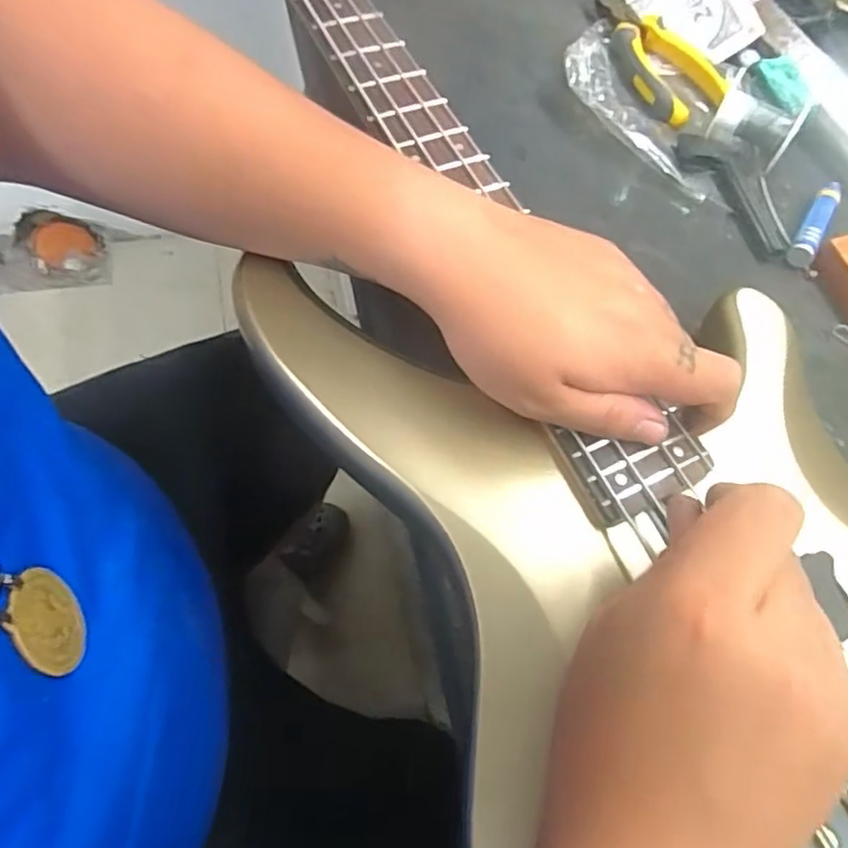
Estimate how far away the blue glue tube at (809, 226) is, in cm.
44.3
